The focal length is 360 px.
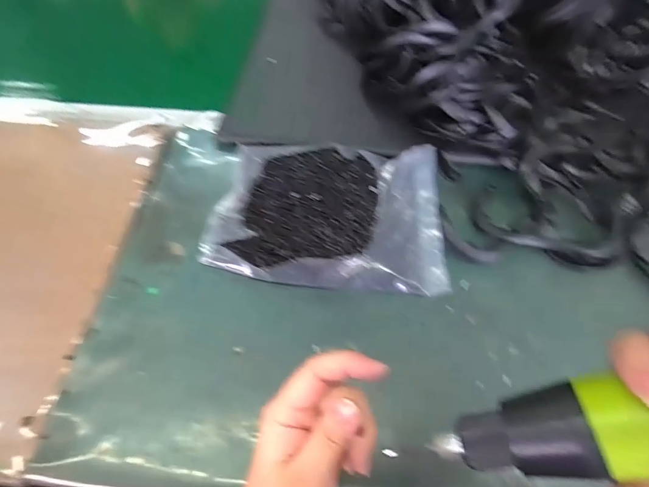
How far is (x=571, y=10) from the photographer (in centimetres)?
59.0

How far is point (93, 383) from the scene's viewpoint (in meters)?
0.38

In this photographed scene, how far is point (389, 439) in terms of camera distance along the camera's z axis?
0.39 metres

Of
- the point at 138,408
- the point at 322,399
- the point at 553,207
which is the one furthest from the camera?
the point at 553,207

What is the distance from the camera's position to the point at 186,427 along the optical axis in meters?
0.37

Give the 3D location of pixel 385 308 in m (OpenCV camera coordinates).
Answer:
(0.074, 0.080, 0.445)

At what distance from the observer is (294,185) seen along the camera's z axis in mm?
504

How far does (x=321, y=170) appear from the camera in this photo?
20.03 inches

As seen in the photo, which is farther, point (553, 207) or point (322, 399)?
point (553, 207)

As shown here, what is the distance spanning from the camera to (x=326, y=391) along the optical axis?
0.23 meters

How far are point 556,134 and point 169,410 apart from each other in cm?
61.5

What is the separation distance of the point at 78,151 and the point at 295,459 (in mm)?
647

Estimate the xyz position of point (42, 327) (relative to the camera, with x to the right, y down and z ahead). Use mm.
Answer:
(-441, 131, 566)

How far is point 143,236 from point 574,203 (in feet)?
1.93

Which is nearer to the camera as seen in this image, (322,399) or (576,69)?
(322,399)

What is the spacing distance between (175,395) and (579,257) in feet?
1.68

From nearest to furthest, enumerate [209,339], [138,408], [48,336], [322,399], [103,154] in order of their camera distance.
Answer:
[322,399] < [138,408] < [209,339] < [48,336] < [103,154]

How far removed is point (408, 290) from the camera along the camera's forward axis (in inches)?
17.33

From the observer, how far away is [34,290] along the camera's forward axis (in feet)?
1.85

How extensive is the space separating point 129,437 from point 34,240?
38.9 cm

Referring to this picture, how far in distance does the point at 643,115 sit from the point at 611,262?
254mm

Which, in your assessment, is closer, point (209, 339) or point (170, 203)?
point (209, 339)

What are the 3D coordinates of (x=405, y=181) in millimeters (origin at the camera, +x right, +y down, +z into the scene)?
(117, -90, 523)
